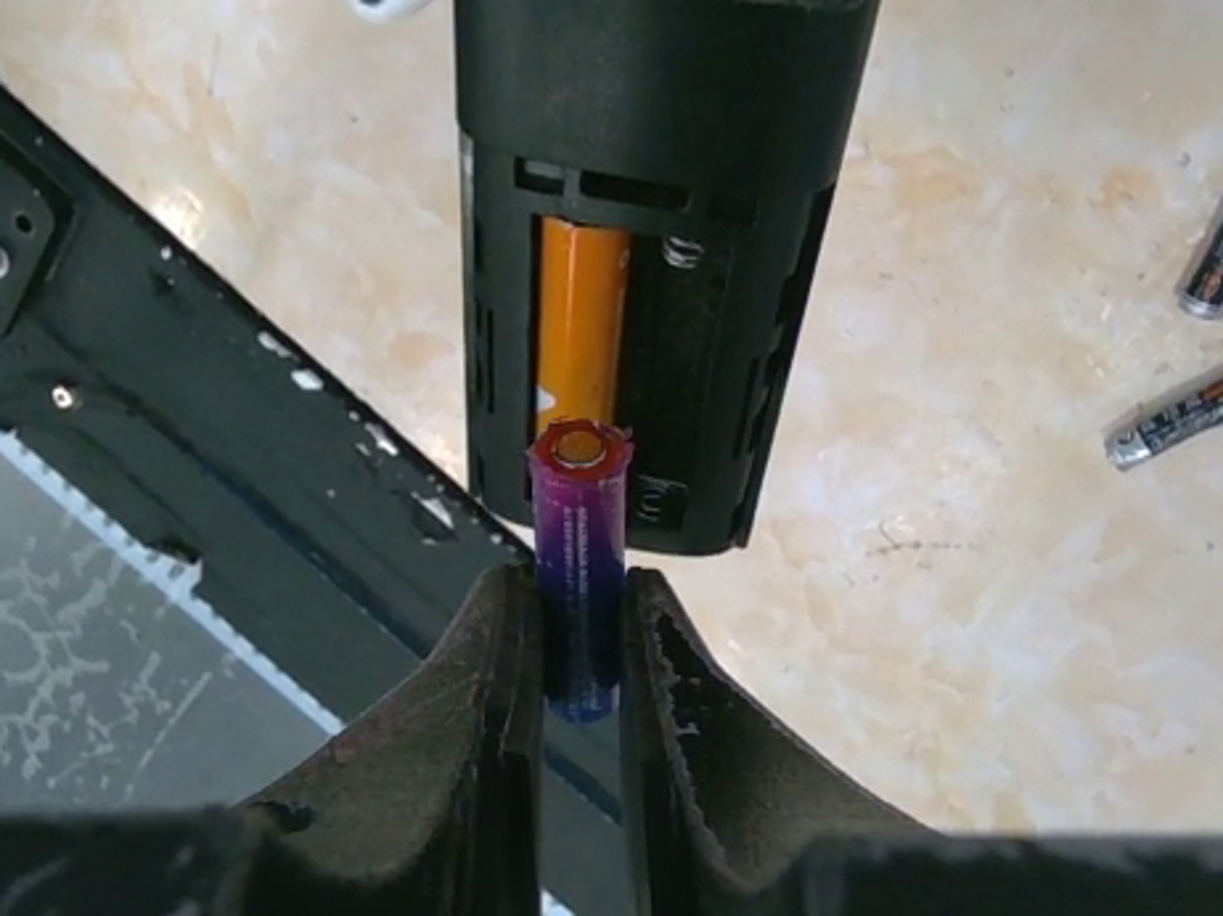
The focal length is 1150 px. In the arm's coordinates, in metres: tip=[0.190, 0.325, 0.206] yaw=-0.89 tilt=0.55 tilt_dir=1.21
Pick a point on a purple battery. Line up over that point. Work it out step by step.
Purple battery: at (583, 451)
Where the gripper would land: (581, 583)
Offset right in the picture ≈ 0.005 m
Offset up in the picture ≈ 0.025 m
Picture right, in the arm's axes = (cos(yaw), sin(yaw)) = (cos(-0.89), sin(-0.89)) = (0.629, -0.777)
Picture up, in the arm's axes = (-sin(yaw), cos(yaw)) = (0.777, 0.629)
Move = offset right * picture right + offset up * picture up = 0.005 * (0.629, -0.777) + 0.025 * (0.777, 0.629) = (0.023, 0.012) m
Target = tip + move = (0.190, 0.325) + (0.023, 0.012) = (0.213, 0.337) m
Distance to move = sqrt(0.023^2 + 0.012^2) = 0.026 m
Lined up to begin with (within 0.02 m)? 0.026 >= 0.02, so no
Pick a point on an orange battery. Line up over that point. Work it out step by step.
Orange battery: at (583, 252)
Where the gripper would land: (581, 583)
Offset right in the picture ≈ 0.004 m
Offset up in the picture ≈ 0.046 m
Picture right, in the arm's axes = (cos(yaw), sin(yaw)) = (cos(-0.89), sin(-0.89)) = (0.629, -0.777)
Picture up, in the arm's axes = (-sin(yaw), cos(yaw)) = (0.777, 0.629)
Move = offset right * picture right + offset up * picture up = 0.004 * (0.629, -0.777) + 0.046 * (0.777, 0.629) = (0.038, 0.026) m
Target = tip + move = (0.190, 0.325) + (0.038, 0.026) = (0.228, 0.351) m
Distance to move = sqrt(0.038^2 + 0.026^2) = 0.046 m
Lined up to begin with (within 0.02 m)? 0.046 >= 0.02, so no
